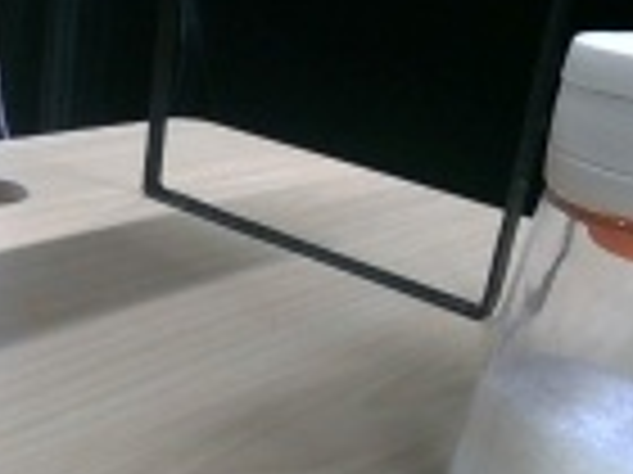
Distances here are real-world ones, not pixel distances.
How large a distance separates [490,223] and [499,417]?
1.154ft

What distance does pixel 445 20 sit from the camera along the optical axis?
1.235 m

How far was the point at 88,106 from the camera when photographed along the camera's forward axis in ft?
5.239

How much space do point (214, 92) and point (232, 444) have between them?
121.2 cm

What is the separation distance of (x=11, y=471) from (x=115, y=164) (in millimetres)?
351

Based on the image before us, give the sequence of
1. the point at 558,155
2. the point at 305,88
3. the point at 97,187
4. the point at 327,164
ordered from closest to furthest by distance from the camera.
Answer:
the point at 558,155 → the point at 97,187 → the point at 327,164 → the point at 305,88

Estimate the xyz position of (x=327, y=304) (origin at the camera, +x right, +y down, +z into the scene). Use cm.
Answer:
(0.3, 2.9, 43.0)

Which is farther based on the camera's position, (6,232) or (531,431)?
(6,232)

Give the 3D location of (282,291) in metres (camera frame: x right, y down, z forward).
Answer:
(-0.016, 0.024, 0.437)

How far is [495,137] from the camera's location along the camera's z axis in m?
1.228

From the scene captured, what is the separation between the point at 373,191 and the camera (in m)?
0.627

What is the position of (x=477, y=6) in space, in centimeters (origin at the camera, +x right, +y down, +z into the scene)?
(18.0, -27.0, 121.1)

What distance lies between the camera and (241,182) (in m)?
0.595

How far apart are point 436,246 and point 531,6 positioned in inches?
28.09

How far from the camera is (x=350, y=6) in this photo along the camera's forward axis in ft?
4.294

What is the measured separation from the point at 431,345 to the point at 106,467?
0.168m

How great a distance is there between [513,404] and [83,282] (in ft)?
0.699

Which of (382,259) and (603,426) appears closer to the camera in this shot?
(603,426)

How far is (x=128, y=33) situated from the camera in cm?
153.3

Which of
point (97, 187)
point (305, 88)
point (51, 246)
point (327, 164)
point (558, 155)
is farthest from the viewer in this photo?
point (305, 88)

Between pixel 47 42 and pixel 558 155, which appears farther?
pixel 47 42

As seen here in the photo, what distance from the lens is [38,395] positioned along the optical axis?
1.015ft

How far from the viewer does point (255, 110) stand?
4.704ft
